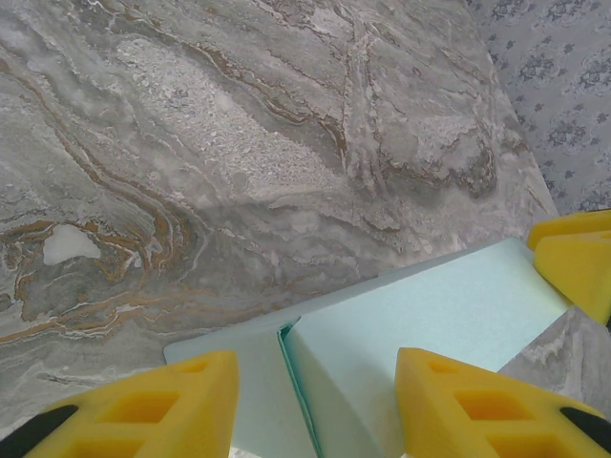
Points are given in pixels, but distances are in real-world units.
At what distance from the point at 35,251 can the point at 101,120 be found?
7.4 centimetres

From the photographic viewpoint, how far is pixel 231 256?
0.209m

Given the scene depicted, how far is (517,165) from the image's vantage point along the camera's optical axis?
0.492m

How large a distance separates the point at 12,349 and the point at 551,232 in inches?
10.03

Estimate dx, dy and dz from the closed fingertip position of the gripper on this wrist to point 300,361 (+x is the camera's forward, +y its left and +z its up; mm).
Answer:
(9, 4, -1)

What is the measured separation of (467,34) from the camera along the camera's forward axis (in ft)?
1.765

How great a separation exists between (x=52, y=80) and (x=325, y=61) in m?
0.206

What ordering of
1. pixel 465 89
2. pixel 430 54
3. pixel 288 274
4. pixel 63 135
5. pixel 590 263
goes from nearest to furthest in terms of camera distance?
pixel 590 263
pixel 63 135
pixel 288 274
pixel 430 54
pixel 465 89

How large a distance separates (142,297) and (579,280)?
19.3 centimetres

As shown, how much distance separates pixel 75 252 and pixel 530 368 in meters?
0.387

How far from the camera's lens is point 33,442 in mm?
55

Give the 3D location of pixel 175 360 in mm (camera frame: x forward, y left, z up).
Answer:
(165, 60, -58)

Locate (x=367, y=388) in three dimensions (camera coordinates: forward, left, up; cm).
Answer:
(9.6, -1.5, -4.1)

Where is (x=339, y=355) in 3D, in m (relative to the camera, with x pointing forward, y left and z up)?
(0.101, -0.008, -0.034)

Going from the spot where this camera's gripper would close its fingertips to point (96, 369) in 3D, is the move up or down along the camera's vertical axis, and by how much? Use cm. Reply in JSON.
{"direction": "down", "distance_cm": 2.4}

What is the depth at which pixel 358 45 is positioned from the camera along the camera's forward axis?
357 millimetres

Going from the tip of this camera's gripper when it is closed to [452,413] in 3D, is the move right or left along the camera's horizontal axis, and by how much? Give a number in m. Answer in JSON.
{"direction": "right", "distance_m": 0.022}

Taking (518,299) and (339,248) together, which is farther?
(339,248)

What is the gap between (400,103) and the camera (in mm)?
367

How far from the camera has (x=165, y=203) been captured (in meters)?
0.196

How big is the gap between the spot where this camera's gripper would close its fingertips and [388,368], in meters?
0.023

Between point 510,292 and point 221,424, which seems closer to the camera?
point 221,424

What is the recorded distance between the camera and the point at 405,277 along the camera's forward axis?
0.138 metres

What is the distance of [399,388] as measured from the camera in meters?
0.088

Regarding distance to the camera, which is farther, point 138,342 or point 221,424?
point 138,342

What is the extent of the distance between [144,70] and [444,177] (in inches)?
11.07

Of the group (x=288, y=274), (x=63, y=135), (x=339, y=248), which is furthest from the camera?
(x=339, y=248)
